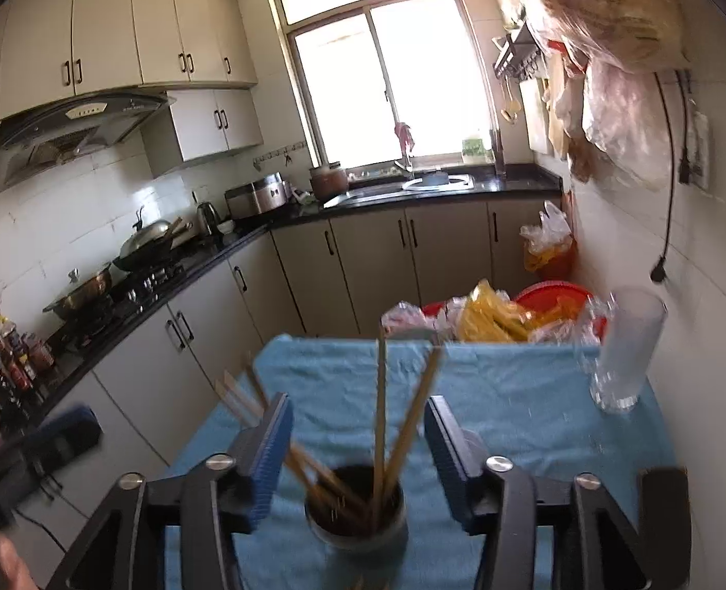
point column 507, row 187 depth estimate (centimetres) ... 120.8
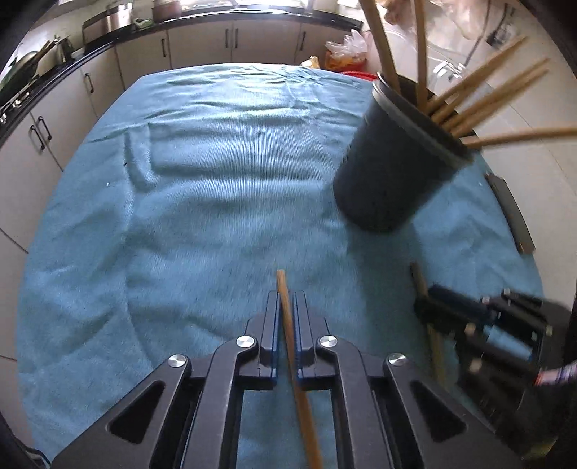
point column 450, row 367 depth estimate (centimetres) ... 11.8
